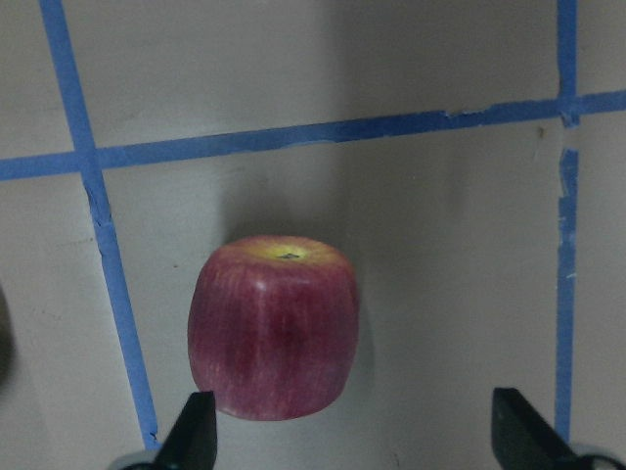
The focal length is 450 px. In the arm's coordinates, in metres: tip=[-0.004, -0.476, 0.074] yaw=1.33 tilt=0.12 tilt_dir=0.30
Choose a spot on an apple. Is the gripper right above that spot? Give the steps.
Apple: at (272, 328)
Where the gripper would land: (343, 366)
Gap right in the picture ~ -0.027 m
Gap up in the picture ~ 0.021 m
Picture right, in the arm's axes = (cos(yaw), sin(yaw)) = (cos(1.33), sin(1.33)) = (0.238, 0.971)
Picture up, in the arm's axes = (-sin(yaw), cos(yaw)) = (-0.971, 0.238)
Move = gap right * picture right + gap up * picture up = -0.027 * (0.238, 0.971) + 0.021 * (-0.971, 0.238) = (-0.027, -0.021) m
New position = tip + move = (-0.004, -0.476) + (-0.027, -0.021) = (-0.031, -0.497) m
Length of the move = sqrt((-0.027)**2 + (-0.021)**2) = 0.034 m
Lined up (within 0.02 m)? 0.034 >= 0.02, so no
